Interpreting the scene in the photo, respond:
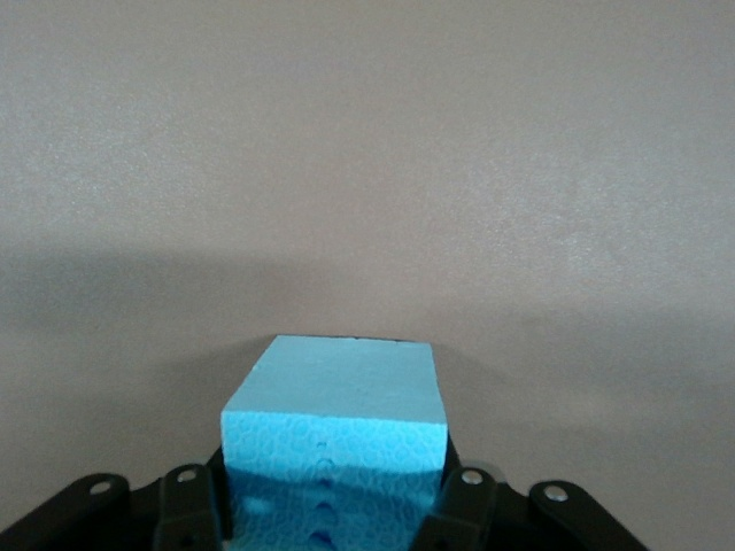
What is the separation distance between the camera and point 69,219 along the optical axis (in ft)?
0.560

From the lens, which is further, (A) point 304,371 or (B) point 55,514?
(A) point 304,371

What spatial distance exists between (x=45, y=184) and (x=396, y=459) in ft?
0.543

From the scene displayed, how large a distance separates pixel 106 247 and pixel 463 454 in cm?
16.4

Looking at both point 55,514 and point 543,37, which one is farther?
point 543,37

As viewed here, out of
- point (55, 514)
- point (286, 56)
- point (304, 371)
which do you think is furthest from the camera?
point (286, 56)

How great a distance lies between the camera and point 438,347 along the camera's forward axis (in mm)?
179

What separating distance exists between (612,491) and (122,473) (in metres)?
0.202

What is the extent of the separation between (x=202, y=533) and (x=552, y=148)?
17.0 centimetres

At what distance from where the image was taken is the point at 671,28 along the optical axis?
172mm

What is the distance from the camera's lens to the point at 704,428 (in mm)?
184

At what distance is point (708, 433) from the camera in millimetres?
185

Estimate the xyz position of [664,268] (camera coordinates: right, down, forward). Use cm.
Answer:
(11.9, -0.5, 17.9)

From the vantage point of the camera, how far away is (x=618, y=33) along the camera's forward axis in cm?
17.2

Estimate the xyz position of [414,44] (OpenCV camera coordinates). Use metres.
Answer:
(0.016, -0.091, 0.170)

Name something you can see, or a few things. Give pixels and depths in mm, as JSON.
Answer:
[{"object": "light blue block", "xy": [333, 403], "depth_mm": 118}]

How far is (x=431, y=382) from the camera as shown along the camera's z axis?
0.449 feet

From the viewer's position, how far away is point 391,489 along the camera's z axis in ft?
0.377
